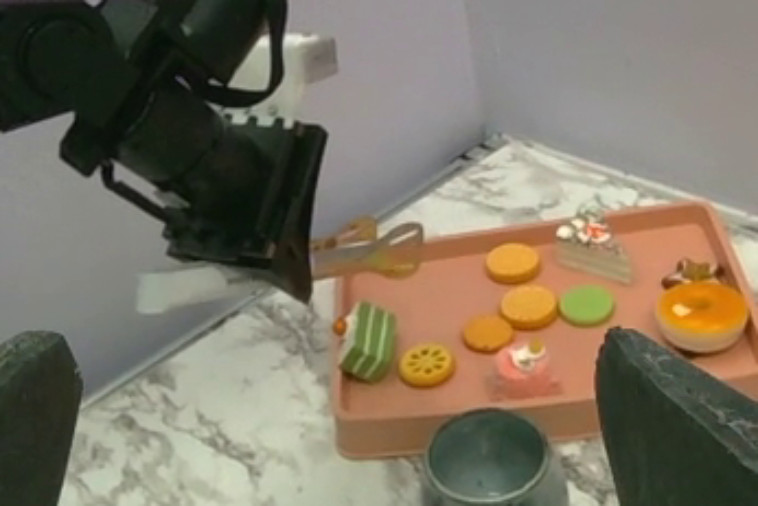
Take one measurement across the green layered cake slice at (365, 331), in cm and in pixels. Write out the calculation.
Physical size ~ 6.5 cm
Edge pixels: (365, 303), (365, 380)
Size in the image = 380 - 303 = 77 px
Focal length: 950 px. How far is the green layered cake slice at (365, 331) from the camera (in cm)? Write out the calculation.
Depth = focal length * physical size / size in the image = 950 * 6.5 / 77 = 80.2 cm
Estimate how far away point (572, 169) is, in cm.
100.6
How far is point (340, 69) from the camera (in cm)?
97.2
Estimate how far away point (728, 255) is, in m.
0.79
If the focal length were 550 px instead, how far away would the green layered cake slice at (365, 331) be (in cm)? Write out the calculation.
Depth = focal length * physical size / size in the image = 550 * 6.5 / 77 = 46.4 cm
